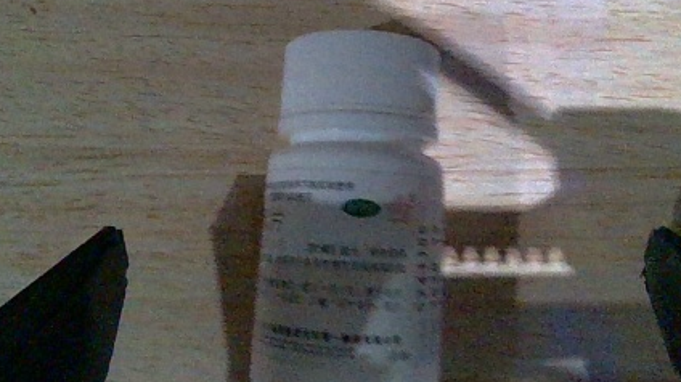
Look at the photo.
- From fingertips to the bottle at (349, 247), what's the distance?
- 0.009 m
